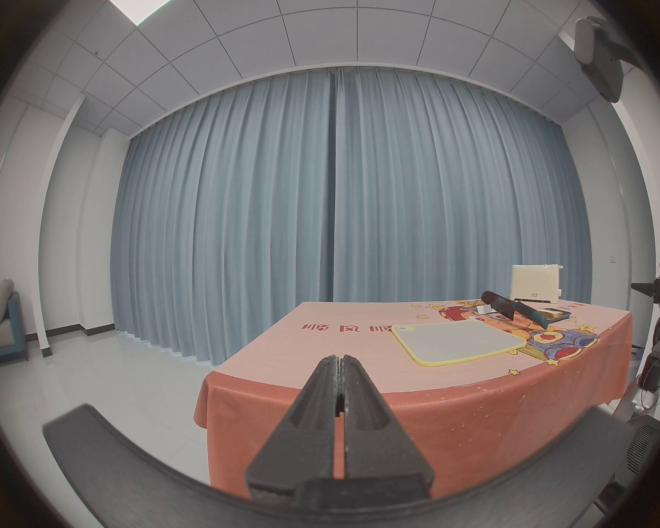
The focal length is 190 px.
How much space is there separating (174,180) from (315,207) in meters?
1.544

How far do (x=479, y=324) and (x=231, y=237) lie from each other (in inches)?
61.80

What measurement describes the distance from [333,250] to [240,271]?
0.738 metres

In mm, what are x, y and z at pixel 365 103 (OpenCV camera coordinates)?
(302, -1396, 1257)

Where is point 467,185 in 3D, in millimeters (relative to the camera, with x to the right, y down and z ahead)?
(1052, -607, 1134)

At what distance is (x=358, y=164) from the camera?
1.254m

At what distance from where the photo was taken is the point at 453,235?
3.813ft

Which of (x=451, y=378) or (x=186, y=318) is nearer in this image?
(x=451, y=378)

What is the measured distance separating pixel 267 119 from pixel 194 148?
2.778 feet

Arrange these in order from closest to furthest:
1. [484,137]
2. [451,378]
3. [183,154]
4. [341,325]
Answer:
[451,378] < [341,325] < [484,137] < [183,154]

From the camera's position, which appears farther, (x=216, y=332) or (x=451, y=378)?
(x=216, y=332)

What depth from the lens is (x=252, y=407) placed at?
179mm

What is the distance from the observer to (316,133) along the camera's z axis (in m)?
1.285

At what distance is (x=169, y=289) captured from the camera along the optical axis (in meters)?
1.400

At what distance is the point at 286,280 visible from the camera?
130.0 cm

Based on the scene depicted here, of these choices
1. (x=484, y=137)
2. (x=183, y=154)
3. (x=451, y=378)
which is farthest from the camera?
(x=183, y=154)

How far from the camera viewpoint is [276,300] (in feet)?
4.286

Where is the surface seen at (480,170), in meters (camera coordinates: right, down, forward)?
(1.223, -0.761, 1.129)

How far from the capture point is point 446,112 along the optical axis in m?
1.169

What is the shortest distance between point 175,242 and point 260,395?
1.843 metres

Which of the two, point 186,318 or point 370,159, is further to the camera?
point 186,318

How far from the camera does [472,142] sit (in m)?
1.136

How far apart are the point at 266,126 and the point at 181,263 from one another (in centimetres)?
144.7
